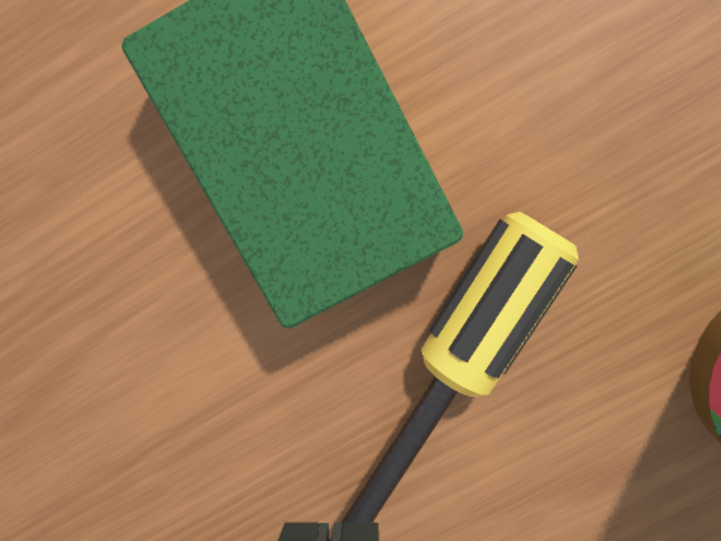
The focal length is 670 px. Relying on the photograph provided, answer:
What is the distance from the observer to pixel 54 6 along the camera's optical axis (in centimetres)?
21.2

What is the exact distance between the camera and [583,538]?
0.234m

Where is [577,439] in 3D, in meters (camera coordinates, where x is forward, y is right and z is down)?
(0.227, 0.075, 0.058)

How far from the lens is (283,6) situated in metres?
0.174

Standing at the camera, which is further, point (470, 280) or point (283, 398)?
point (283, 398)

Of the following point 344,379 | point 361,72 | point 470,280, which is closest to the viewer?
point 361,72

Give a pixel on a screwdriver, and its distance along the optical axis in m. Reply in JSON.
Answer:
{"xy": [476, 337], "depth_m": 0.195}

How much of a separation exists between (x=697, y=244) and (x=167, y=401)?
0.185 m

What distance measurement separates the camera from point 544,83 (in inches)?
8.11

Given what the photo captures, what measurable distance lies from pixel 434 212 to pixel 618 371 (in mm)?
92

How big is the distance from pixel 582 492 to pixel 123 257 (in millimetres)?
175

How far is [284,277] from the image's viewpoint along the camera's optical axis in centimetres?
18.8

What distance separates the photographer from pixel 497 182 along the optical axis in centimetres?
21.3

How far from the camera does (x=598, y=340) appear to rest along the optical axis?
22.0 centimetres

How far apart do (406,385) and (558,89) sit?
0.108 m

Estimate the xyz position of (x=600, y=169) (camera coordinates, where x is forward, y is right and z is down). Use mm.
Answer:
(210, 76, -32)

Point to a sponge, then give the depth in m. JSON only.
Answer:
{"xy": [295, 146], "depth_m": 0.181}

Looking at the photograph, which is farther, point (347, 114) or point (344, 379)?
point (344, 379)

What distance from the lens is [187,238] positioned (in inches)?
8.76
